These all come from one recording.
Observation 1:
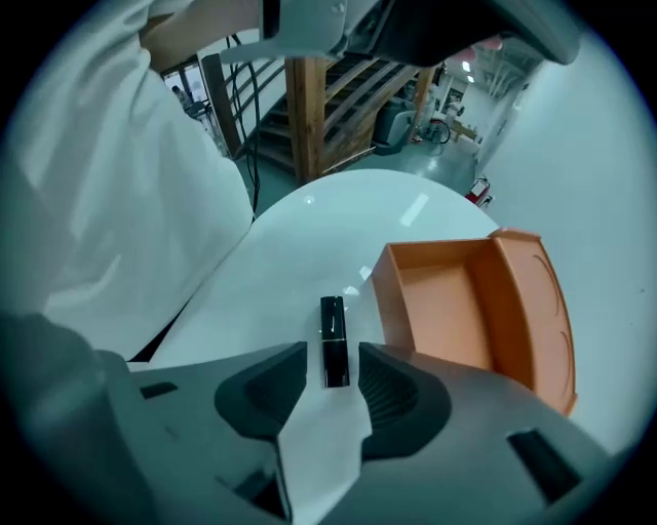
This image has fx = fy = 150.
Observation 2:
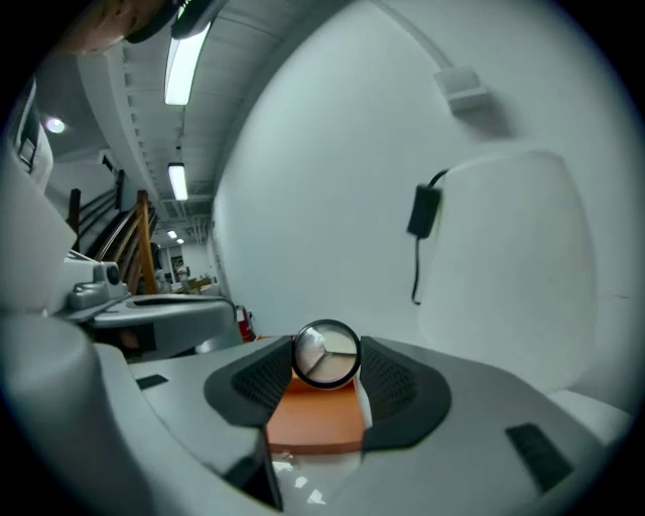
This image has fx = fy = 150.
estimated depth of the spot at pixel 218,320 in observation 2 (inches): 4.0
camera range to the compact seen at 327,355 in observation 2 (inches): 3.9
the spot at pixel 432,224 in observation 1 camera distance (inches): 8.1
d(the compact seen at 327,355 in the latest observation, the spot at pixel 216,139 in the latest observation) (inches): 93.1
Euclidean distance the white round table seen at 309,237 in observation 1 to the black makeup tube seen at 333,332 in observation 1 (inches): 4.4
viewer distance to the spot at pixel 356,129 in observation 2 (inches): 12.7
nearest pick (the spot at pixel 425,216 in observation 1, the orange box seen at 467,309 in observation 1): orange box seen at 467,309 in observation 1
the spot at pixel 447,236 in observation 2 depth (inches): 4.7
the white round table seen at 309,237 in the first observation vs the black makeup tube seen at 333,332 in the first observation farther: white round table
